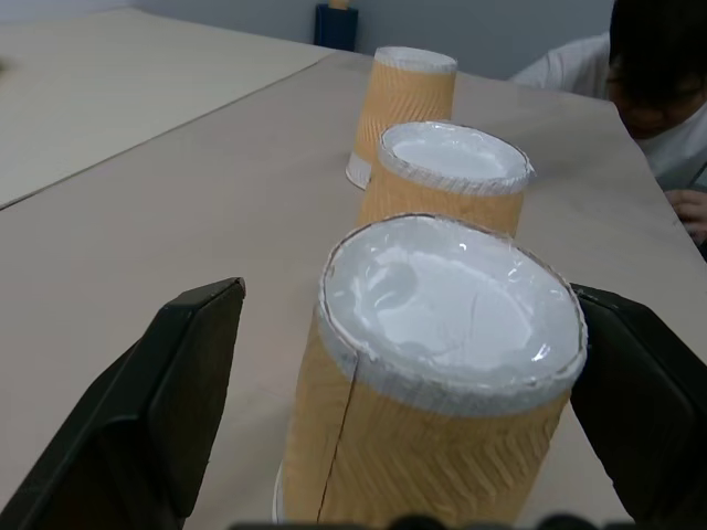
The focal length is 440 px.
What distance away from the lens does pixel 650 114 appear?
76.8cm

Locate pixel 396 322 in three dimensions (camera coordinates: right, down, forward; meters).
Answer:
(0.007, 0.009, 0.074)

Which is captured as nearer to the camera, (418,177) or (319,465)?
(319,465)

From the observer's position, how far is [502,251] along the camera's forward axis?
0.302 ft

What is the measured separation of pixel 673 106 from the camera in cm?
75.0

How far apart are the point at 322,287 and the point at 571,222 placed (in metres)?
0.261

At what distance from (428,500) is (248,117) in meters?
0.369

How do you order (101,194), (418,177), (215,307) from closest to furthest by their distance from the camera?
(215,307) → (418,177) → (101,194)

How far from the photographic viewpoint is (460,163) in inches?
5.59

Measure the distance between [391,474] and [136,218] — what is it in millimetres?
213

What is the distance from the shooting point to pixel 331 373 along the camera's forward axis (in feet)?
0.240

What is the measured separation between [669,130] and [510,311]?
0.958 meters

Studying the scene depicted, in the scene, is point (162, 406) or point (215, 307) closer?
point (162, 406)

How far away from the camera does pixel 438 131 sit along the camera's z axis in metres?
0.159

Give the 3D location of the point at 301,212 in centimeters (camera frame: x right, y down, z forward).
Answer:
(-3.0, -3.2, 25.8)

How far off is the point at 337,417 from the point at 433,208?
78 mm

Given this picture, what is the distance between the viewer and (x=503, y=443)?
6.9 cm

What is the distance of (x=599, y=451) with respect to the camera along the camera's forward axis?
0.256 feet

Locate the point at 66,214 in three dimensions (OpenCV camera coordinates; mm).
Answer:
(-153, -28, 231)

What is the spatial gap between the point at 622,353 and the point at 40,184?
0.979 ft

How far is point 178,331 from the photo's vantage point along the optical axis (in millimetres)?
70

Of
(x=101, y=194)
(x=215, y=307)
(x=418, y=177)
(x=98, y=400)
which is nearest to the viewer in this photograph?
(x=98, y=400)

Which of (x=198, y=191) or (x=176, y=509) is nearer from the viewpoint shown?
(x=176, y=509)
